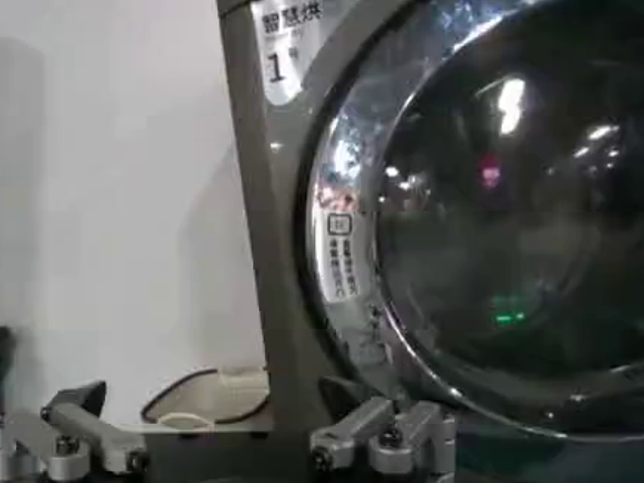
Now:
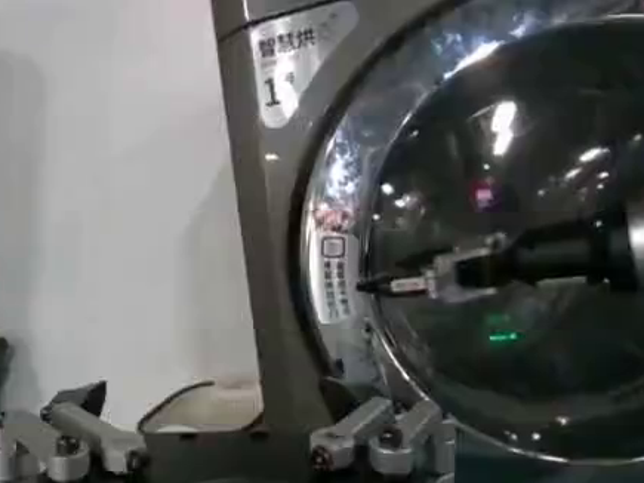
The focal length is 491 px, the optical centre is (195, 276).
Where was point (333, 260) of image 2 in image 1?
[340, 237]
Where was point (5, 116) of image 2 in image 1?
[4, 104]
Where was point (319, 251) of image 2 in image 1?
[324, 229]
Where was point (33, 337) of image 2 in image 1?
[36, 326]
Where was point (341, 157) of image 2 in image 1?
[345, 137]
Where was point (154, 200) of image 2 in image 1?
[156, 187]
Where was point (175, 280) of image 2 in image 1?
[178, 268]
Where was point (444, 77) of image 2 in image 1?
[453, 49]
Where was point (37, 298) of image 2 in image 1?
[40, 287]
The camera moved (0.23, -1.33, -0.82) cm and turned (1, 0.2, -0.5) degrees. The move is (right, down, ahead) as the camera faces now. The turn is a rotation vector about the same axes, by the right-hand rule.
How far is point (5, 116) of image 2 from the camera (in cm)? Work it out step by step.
Match in image 1: (4, 104)
Lens distortion: small
With the camera's turn undone = (4, 104) rotated by (-1, -0.2, 0.5) degrees = (5, 112)
Shift in y = 112 - 116 = -4 px, too small to triangulate
Depth ≈ 159.1 cm
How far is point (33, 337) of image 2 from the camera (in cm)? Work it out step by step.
Match in image 1: (36, 326)
Lens distortion: small
With the camera's turn undone = (36, 326) rotated by (-1, -0.2, 0.5) degrees = (33, 333)
Shift in y = 333 - 337 = -4 px, too small to triangulate
Depth ≈ 165.3 cm
